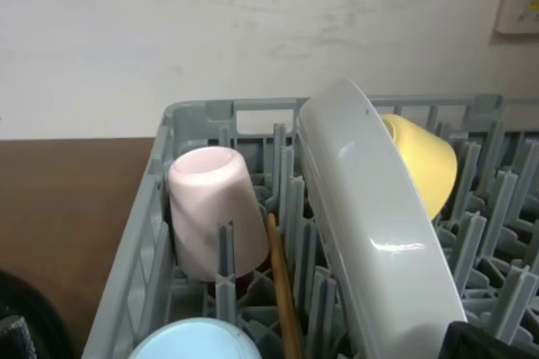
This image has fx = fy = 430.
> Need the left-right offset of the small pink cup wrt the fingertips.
Left by 18 mm.
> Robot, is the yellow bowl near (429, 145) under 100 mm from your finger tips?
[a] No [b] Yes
[a] No
